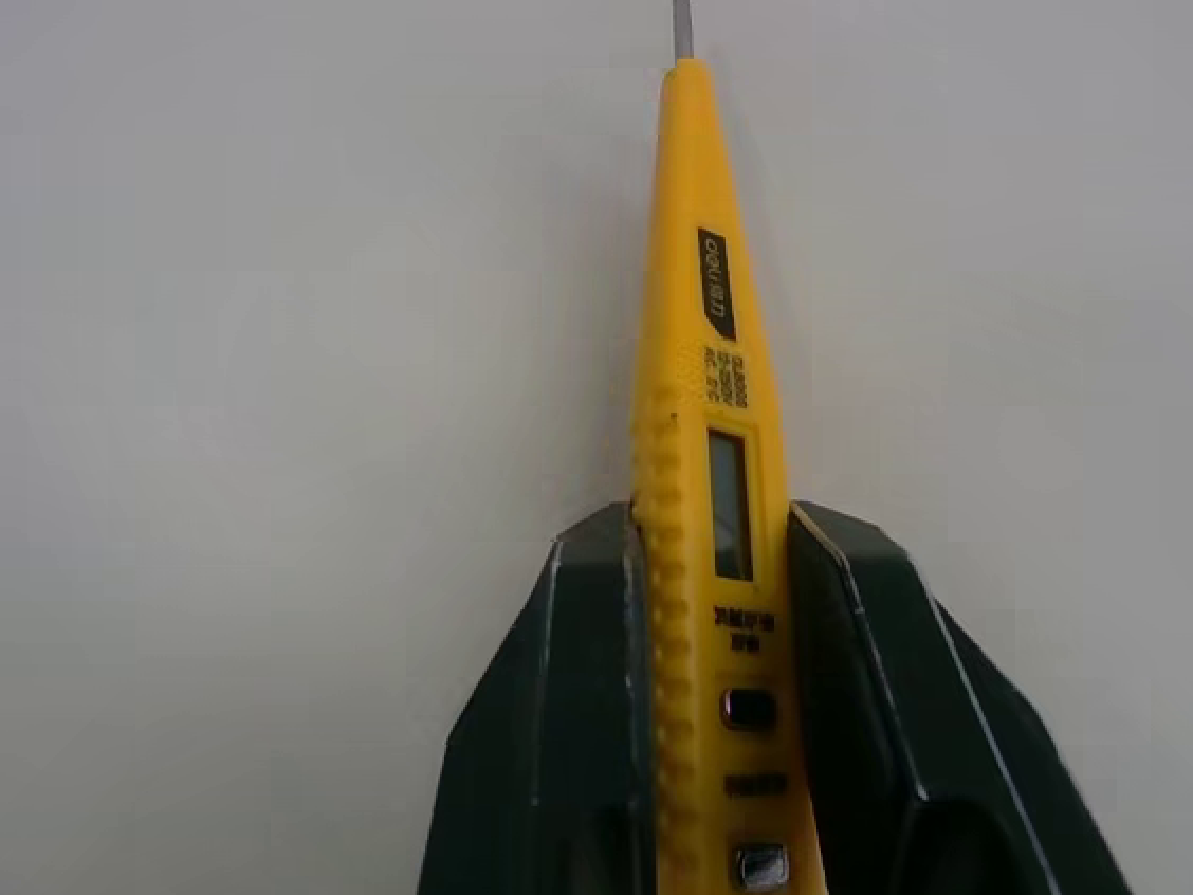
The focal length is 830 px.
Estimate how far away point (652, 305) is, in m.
0.100
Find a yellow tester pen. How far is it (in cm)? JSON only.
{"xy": [707, 635], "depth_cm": 8.0}
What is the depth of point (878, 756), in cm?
6.1
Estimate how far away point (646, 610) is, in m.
0.082
